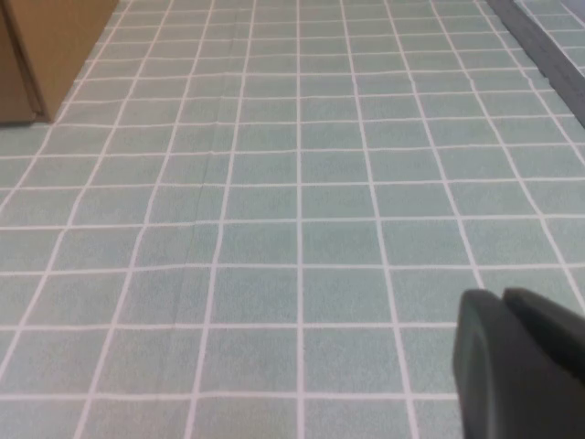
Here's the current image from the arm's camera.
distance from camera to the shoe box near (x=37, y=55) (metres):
0.459
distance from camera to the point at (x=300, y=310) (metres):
0.314
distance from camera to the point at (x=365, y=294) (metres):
0.322
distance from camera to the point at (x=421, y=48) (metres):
0.585
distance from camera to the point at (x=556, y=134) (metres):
0.451
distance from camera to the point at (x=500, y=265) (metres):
0.339
